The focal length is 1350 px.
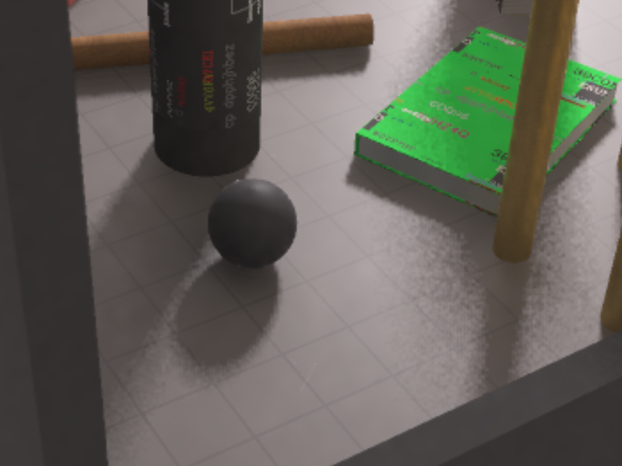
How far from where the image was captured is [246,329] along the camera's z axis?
32.29 inches

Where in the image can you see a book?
(475, 120)

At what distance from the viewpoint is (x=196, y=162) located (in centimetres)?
92.4

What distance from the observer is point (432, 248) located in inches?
34.82

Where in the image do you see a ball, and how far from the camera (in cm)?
(253, 223), 82.4 cm

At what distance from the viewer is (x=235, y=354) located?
2.637ft

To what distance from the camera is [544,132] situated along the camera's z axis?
31.90 inches

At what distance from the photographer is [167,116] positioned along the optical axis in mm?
909

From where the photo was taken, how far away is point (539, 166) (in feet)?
2.713

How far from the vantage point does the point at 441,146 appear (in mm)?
935
